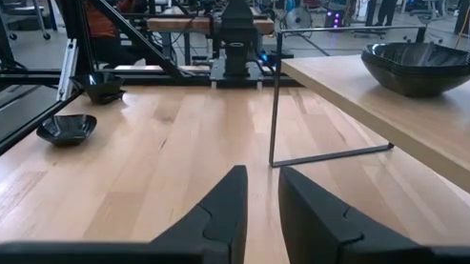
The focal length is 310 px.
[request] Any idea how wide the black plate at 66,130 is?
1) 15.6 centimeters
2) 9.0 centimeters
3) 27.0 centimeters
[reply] 2
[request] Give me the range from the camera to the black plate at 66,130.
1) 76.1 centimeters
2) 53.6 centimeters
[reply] 2
